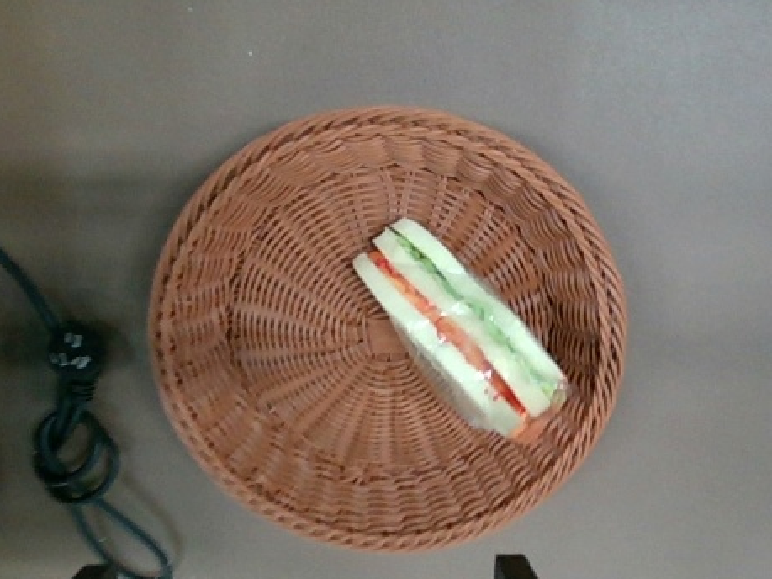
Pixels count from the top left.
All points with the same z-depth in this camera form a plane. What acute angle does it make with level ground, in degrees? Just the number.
16
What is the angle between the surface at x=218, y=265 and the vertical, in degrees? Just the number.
29
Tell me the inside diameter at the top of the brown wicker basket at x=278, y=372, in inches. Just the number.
10.8
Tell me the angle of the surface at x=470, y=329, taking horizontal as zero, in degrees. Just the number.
47
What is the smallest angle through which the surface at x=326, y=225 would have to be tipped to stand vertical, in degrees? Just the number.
84
